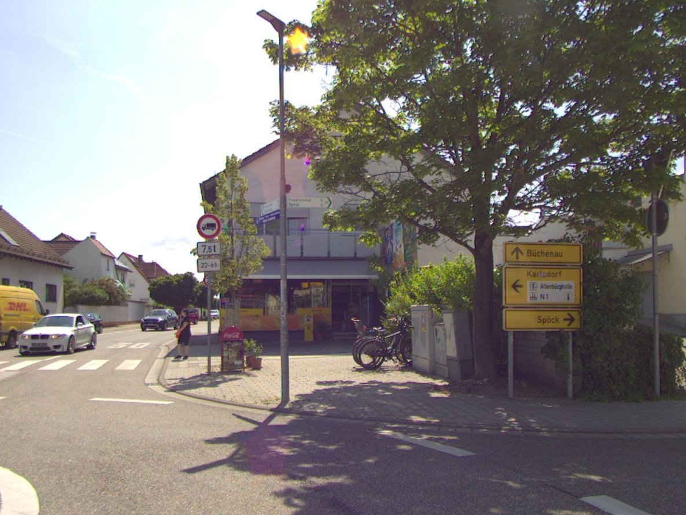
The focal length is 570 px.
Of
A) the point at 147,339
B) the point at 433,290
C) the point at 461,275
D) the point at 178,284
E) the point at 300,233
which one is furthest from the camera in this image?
the point at 178,284

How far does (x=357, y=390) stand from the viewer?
9973 millimetres

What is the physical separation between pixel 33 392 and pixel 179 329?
330 inches

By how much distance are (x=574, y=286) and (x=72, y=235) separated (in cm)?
5289

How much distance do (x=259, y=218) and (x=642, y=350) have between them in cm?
717

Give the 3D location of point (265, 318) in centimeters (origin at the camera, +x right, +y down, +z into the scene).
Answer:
(-342, 257, 2458)

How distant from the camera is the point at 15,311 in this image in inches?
932

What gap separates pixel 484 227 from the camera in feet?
34.7

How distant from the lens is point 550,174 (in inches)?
544

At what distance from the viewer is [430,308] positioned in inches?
512

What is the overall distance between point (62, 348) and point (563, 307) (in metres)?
17.2

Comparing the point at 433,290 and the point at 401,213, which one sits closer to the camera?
the point at 401,213

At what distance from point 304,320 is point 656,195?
16.2m

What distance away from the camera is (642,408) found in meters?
8.66

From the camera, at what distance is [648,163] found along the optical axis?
10.4m

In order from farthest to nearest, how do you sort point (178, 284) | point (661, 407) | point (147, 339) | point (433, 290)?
point (178, 284) > point (147, 339) > point (433, 290) > point (661, 407)

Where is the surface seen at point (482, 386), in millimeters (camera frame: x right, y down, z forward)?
(2421, 2165, 10102)

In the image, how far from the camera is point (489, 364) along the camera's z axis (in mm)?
11988

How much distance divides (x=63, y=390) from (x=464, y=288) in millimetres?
8187

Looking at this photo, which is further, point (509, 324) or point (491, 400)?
point (509, 324)

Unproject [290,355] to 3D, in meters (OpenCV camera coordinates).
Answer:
(-1.59, 2.81, 16.85)

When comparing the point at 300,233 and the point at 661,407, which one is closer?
the point at 661,407

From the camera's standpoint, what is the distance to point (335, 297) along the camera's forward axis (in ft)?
111
